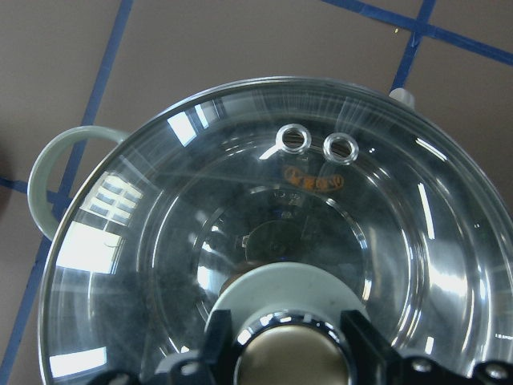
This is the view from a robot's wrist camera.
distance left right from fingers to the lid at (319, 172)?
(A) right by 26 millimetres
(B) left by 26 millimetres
(A) right by 26 millimetres
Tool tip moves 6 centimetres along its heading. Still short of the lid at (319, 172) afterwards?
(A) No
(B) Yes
(B) Yes
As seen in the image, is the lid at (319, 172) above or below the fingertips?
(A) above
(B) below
(A) above
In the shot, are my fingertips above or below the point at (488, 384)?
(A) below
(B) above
(B) above
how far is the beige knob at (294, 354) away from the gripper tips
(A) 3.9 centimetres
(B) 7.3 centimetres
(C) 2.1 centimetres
(A) 3.9 centimetres
